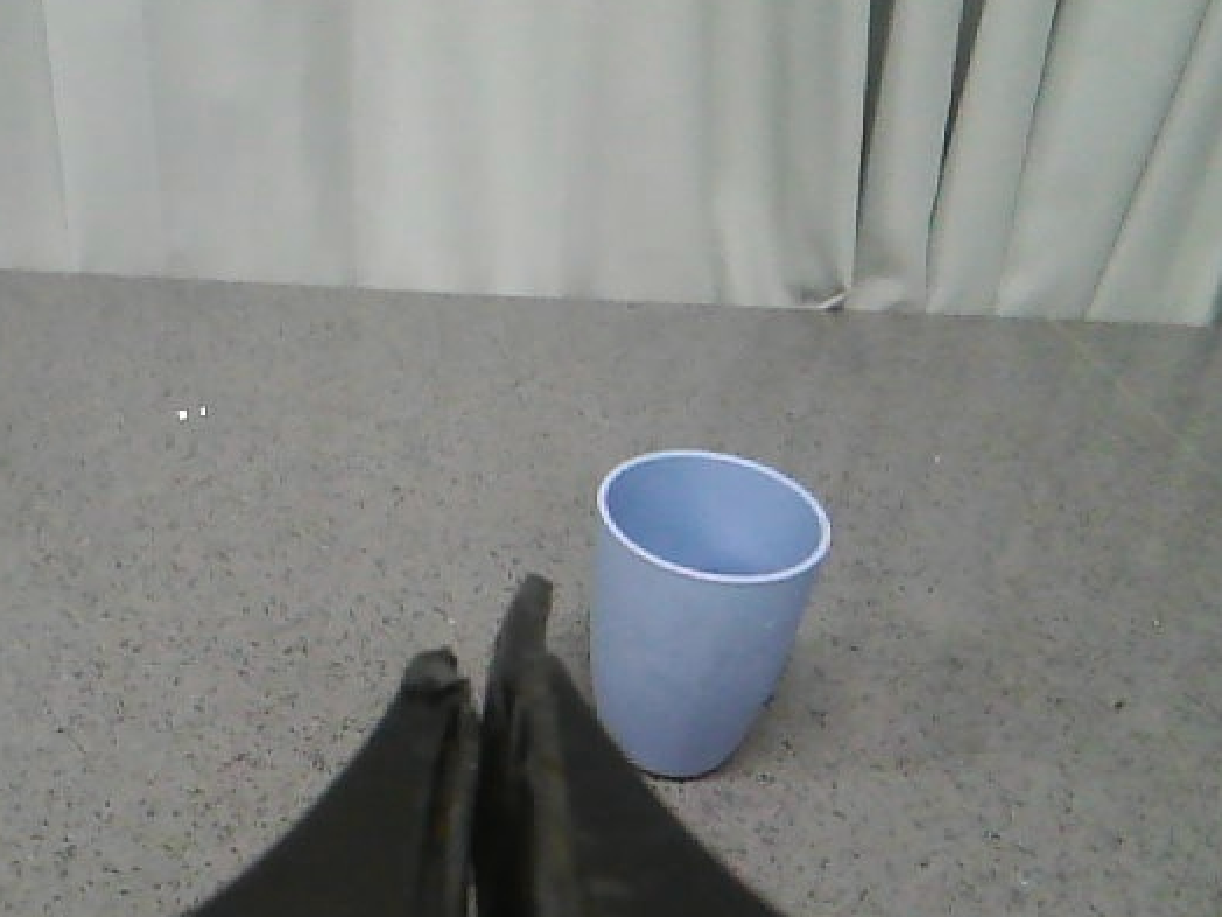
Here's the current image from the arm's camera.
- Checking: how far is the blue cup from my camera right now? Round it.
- 44 centimetres
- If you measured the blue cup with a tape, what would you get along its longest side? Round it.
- 12 centimetres
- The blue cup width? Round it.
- 7 centimetres
